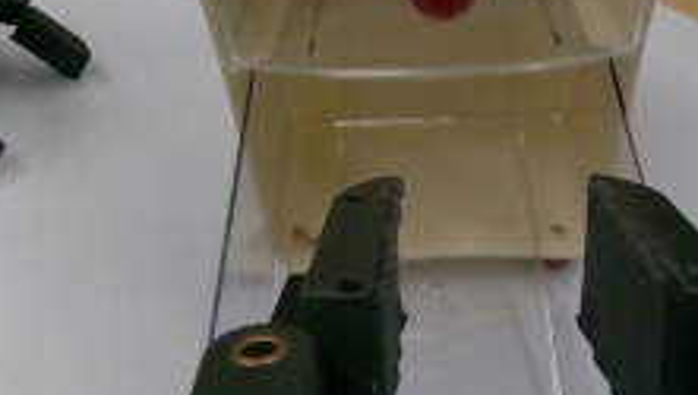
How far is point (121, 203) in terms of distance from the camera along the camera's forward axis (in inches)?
12.97

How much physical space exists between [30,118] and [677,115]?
0.34m

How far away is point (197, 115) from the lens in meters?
0.38

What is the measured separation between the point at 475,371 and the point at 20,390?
161 mm

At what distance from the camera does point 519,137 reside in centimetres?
32.3

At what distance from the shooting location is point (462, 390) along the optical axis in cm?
23.8

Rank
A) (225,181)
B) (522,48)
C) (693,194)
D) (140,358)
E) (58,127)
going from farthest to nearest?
(58,127) > (225,181) > (693,194) > (140,358) > (522,48)

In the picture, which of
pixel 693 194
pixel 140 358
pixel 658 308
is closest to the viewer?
pixel 658 308

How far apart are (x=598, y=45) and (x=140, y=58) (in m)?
0.30

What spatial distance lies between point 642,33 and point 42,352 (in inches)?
9.37

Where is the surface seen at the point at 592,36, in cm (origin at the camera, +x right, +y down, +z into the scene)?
(7.5, -5.0, 20.3)

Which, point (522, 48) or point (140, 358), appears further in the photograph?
point (140, 358)

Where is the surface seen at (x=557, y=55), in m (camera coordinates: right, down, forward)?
(0.062, -0.042, 0.196)

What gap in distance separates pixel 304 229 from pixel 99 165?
0.13 m

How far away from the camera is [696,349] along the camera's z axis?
0.228ft

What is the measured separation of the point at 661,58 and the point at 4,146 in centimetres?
35.5

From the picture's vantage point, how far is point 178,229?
0.31 meters

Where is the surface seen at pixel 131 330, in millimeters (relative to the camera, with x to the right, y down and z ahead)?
(-82, 50, 273)

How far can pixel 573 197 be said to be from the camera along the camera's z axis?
0.927 ft

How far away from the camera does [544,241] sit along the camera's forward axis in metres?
0.27

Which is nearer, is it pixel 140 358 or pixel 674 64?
pixel 140 358

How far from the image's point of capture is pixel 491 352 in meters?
0.25

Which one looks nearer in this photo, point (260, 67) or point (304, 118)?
point (260, 67)
